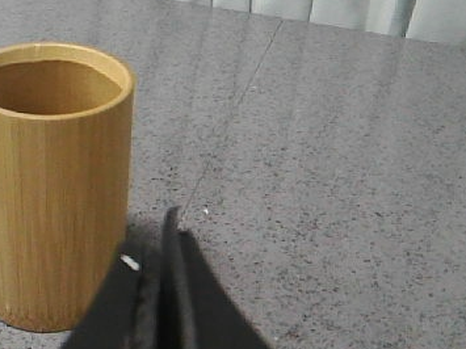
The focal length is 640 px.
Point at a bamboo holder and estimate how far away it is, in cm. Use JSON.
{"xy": [49, 105], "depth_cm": 35.7}
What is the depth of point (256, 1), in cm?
78.4
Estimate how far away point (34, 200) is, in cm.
29.6
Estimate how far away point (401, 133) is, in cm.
54.7
